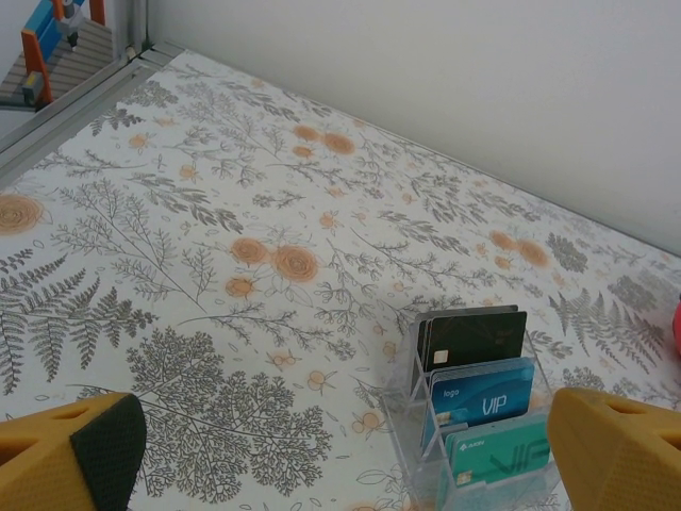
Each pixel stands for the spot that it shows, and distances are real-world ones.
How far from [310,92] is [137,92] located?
24.7 cm

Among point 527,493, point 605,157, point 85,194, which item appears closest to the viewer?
point 527,493

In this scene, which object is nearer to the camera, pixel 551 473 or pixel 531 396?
pixel 551 473

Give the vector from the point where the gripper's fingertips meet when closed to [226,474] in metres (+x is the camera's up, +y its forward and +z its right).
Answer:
(-0.094, 0.152, -0.067)

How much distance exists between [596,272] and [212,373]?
0.465 m

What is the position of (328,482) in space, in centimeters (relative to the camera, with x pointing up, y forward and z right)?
(-14.2, 26.0, -0.5)

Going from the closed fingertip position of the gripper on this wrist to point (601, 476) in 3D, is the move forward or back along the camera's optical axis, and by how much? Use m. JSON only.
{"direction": "back", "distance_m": 0.018}

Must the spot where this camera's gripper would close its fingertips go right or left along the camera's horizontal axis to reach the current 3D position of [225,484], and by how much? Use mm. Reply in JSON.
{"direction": "left", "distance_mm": 66}

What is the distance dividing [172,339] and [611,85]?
584mm

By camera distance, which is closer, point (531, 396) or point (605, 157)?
point (531, 396)

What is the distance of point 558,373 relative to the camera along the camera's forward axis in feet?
1.253

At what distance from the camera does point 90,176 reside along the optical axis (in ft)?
1.161

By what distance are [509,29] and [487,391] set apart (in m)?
0.442

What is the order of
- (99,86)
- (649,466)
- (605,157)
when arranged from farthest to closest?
(605,157)
(99,86)
(649,466)

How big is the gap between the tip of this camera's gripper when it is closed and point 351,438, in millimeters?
210

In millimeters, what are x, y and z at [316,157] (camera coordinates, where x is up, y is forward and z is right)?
(112, 475, -22)

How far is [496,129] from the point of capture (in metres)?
0.592

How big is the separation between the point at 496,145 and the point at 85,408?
0.627 m

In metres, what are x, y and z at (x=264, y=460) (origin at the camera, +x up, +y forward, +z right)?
(-0.126, 0.257, -0.044)

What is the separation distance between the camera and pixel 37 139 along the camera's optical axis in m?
0.376

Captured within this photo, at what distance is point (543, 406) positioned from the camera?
0.346m

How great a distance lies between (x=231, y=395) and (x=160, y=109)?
1.047 ft

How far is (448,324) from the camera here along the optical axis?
27.9 cm

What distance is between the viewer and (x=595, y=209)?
0.649m

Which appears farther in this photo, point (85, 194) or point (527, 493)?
point (85, 194)

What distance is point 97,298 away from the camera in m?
0.288

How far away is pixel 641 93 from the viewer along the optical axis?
523 mm
